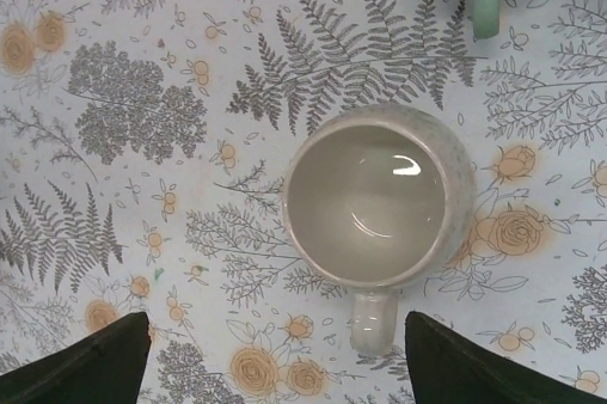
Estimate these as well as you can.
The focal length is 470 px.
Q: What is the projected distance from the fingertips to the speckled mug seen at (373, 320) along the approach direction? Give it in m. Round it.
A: 0.05 m
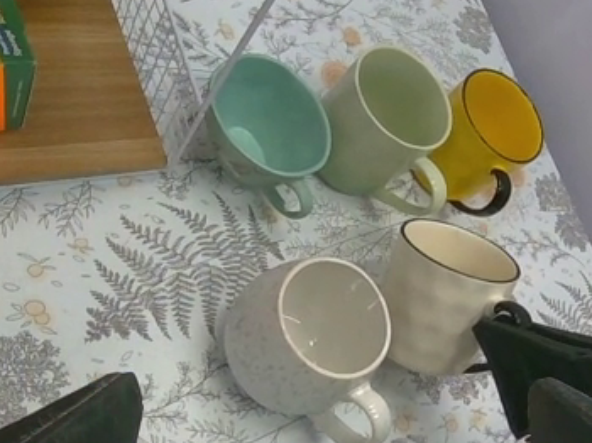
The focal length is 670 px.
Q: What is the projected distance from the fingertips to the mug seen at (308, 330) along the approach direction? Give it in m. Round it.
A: 0.20 m
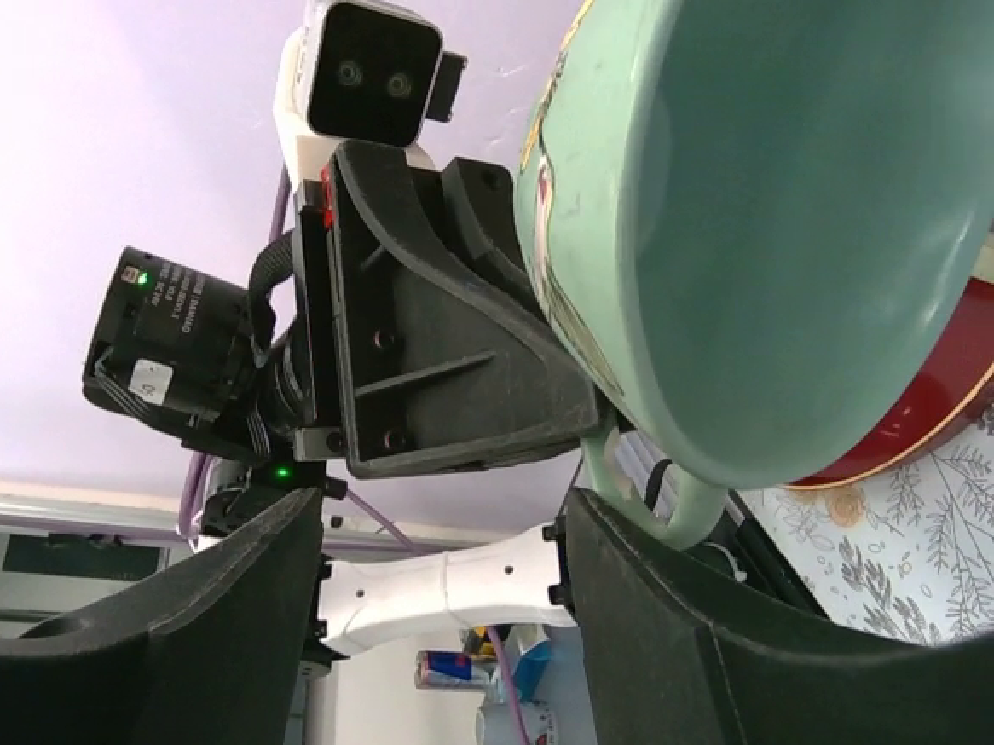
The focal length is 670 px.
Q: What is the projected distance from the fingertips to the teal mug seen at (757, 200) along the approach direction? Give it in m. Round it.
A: 0.03 m
